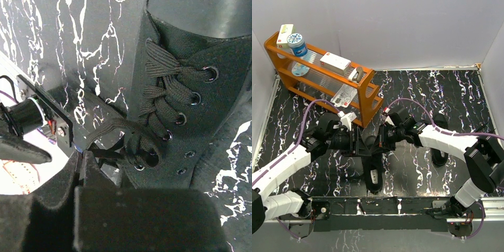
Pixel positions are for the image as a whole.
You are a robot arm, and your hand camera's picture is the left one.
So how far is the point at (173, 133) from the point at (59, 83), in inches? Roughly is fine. 10 in
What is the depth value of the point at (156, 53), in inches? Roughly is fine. 5 in
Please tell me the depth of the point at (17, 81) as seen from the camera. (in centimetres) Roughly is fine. 48 cm
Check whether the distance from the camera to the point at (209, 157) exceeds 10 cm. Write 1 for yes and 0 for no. 1
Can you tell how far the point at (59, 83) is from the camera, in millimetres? 354 mm
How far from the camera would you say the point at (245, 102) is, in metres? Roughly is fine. 0.17 m
